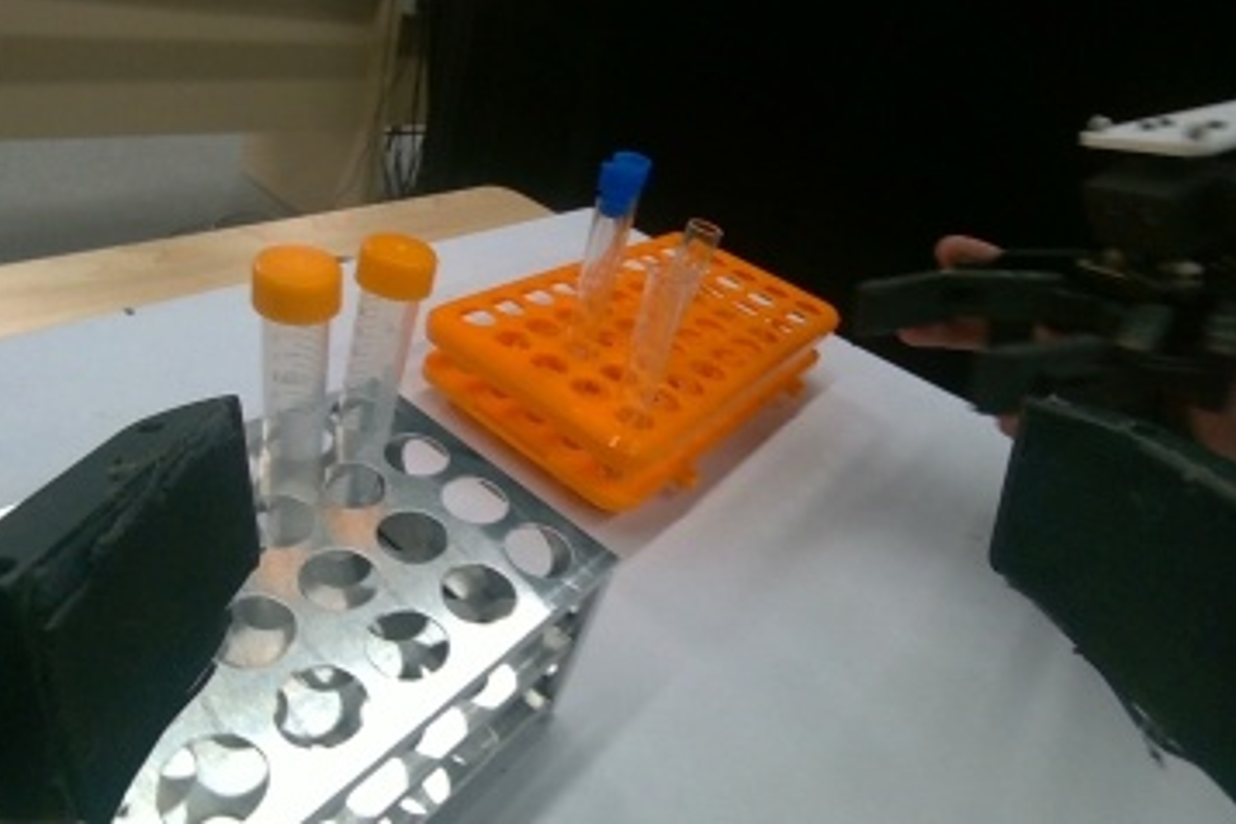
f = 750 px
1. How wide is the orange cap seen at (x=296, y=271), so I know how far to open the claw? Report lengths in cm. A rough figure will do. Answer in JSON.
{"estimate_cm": 2}
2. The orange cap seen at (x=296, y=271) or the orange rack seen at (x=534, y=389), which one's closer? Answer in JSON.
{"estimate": "orange cap"}
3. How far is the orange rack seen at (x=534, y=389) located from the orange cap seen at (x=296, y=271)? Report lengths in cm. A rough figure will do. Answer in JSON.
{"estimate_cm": 15}
